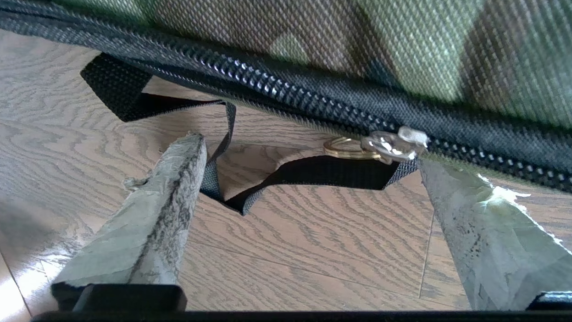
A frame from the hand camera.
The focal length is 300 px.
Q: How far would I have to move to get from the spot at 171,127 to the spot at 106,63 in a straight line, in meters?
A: Just about 0.177 m.
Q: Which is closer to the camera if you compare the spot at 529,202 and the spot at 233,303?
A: The spot at 529,202 is nearer the lens.
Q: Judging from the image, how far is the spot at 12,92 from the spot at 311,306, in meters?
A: Around 0.456 m.
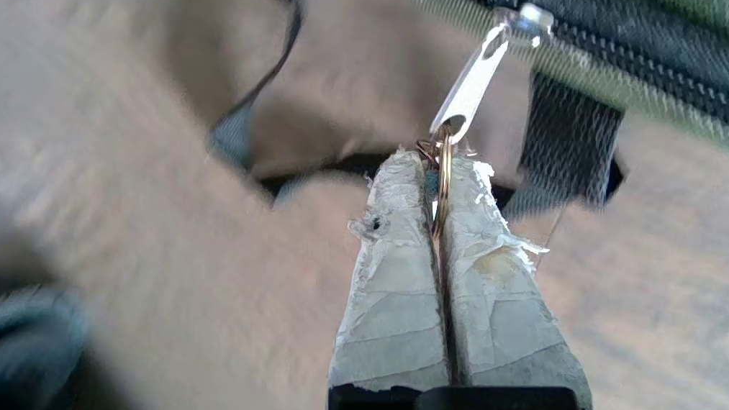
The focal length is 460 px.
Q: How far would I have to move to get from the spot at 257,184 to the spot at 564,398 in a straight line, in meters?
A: Just about 0.271 m.
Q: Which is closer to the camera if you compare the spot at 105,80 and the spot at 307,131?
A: The spot at 307,131 is nearer the lens.
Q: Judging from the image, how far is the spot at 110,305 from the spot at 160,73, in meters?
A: Around 0.226 m.
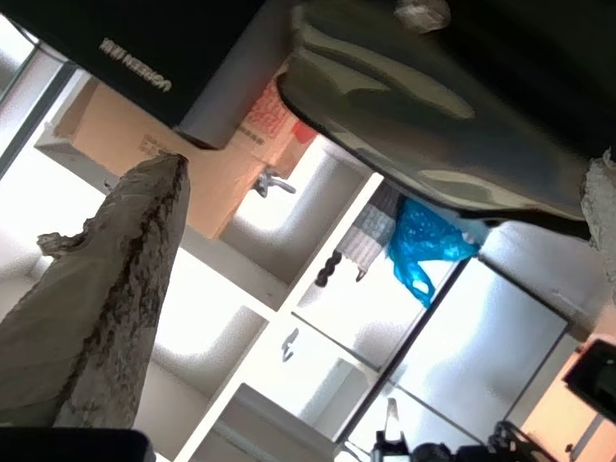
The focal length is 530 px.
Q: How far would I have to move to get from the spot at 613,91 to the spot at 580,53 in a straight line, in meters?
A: Just about 0.016 m.
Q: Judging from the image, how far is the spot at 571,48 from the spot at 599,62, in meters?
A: Around 0.010 m.
